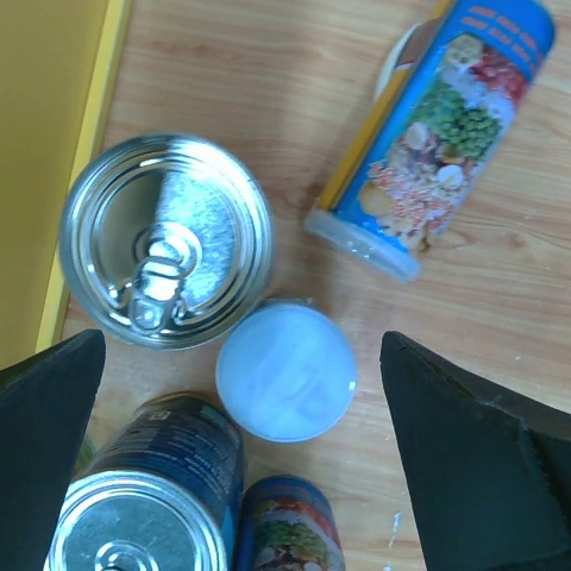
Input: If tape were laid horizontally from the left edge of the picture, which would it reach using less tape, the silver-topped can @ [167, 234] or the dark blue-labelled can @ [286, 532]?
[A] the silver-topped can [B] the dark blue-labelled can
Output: [A] the silver-topped can
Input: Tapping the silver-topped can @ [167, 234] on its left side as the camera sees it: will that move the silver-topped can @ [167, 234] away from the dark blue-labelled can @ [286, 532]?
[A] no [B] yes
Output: [A] no
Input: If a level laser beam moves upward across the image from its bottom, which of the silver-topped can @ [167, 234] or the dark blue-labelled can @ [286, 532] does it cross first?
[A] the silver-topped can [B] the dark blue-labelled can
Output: [B] the dark blue-labelled can
